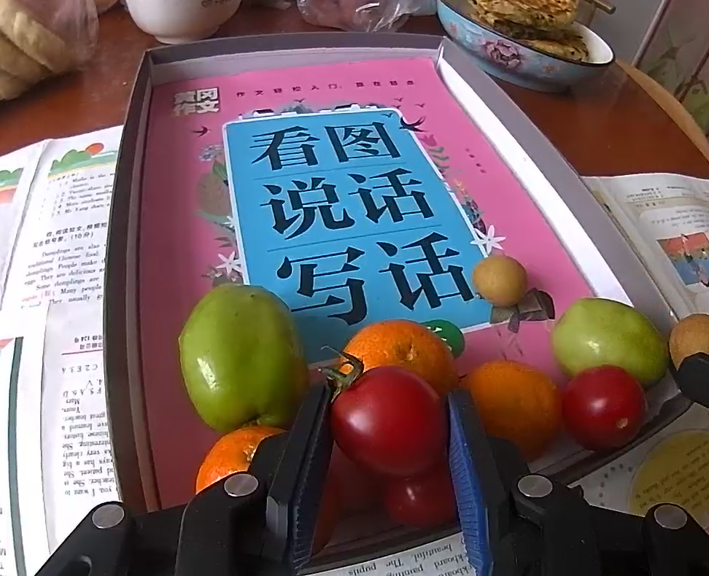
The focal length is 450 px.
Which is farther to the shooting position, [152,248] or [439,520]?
[152,248]

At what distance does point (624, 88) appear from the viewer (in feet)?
1.401

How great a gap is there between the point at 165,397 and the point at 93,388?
3.9 cm

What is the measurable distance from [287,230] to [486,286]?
9.5 cm

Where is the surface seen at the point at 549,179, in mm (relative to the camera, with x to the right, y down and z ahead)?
(112, -63, 237)

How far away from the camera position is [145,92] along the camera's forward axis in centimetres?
25.0

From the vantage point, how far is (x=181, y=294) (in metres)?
0.182

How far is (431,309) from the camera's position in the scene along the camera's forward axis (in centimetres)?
19.3

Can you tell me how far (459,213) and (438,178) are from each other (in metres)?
0.029

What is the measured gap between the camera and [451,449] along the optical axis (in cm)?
10.9

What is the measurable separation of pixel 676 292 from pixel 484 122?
0.172m

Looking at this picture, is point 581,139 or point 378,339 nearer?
point 378,339

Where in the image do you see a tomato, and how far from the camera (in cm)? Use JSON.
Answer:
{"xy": [385, 420], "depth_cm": 10.5}

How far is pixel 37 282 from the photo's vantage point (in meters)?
0.187

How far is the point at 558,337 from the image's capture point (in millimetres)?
168

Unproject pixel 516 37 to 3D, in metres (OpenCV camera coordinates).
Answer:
(0.137, -0.219, 0.329)

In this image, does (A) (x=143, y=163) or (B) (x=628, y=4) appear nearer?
(A) (x=143, y=163)

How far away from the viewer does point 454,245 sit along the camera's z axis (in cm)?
21.6
